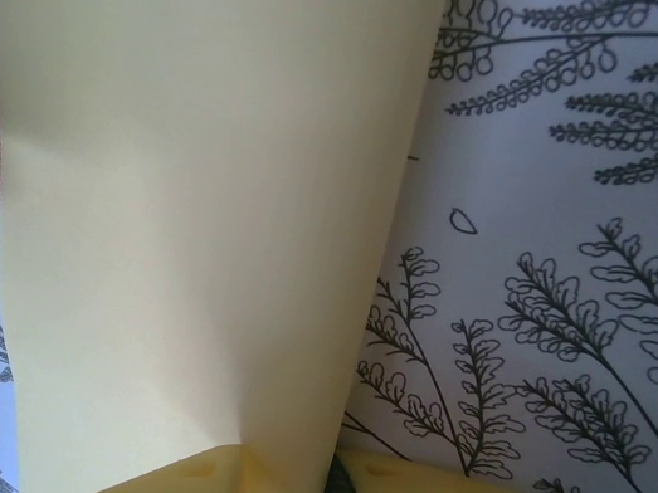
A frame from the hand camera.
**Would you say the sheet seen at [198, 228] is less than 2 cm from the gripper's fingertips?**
no

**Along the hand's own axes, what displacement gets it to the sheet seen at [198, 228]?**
left 1.6 cm / up 4.4 cm / forward 1.1 cm

